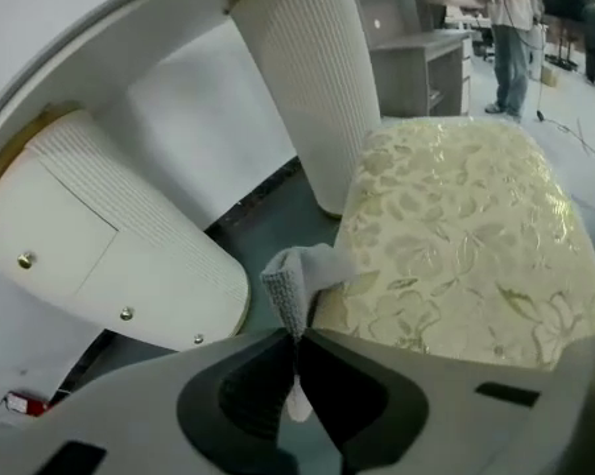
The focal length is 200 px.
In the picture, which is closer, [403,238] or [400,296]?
[400,296]

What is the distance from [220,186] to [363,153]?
2.450 feet

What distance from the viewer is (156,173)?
656 millimetres

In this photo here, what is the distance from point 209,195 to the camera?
835 millimetres

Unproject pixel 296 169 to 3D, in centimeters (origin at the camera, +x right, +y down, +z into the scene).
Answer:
(-0.7, -36.6, 103.9)

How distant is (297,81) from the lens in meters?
0.377

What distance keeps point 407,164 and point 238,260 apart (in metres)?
0.760

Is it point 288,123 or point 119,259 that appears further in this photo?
point 288,123

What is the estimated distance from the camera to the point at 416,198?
6.61 inches

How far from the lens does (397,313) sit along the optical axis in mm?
123

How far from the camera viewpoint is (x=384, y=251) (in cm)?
15.3

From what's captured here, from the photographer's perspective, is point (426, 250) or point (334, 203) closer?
point (426, 250)

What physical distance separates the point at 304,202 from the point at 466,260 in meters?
0.792

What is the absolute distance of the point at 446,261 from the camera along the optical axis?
0.415ft

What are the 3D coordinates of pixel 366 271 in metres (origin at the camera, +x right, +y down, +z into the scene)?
(0.053, 0.026, 0.150)

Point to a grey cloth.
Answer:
(304, 276)

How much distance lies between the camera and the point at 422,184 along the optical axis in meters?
0.174

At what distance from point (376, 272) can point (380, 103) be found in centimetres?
125.7
